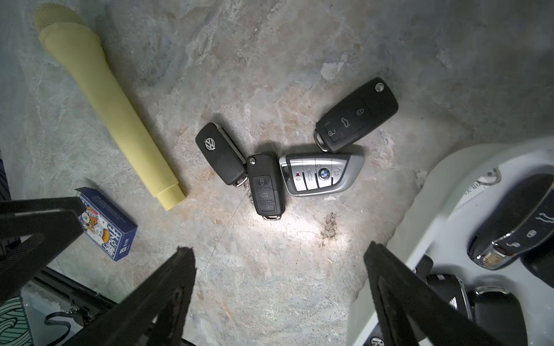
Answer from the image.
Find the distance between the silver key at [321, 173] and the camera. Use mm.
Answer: 183 millimetres
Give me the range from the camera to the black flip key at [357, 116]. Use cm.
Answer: 16.3 centimetres
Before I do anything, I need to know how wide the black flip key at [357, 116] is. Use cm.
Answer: 3.4 centimetres
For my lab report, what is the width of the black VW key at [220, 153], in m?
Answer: 0.035 metres
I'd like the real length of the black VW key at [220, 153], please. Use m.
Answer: 0.069 metres
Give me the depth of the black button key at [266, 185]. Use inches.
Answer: 7.8 inches
